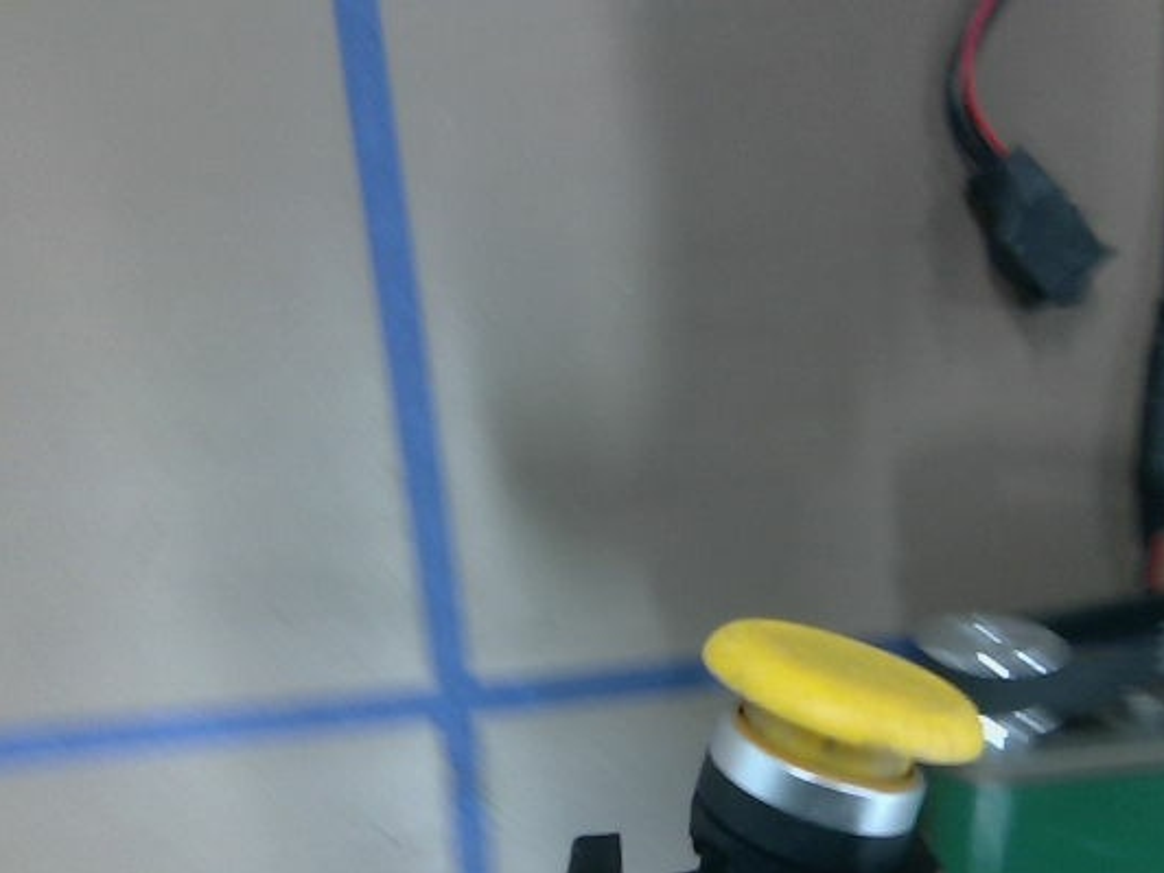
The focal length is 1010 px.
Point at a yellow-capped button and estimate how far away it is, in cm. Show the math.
Position in the image: (847, 709)
Opposite edges: (703, 657), (976, 756)
Size in the image = √((976 − 703)² + (756 − 657)²) = 290 px
Actual size ≈ 4.0 cm
Depth = focal length × actual size / size in the image = 1010 × 4.0 / 290 = 13.9 cm
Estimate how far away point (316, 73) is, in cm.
22.8
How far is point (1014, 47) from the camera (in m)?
0.241
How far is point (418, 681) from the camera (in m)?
0.262
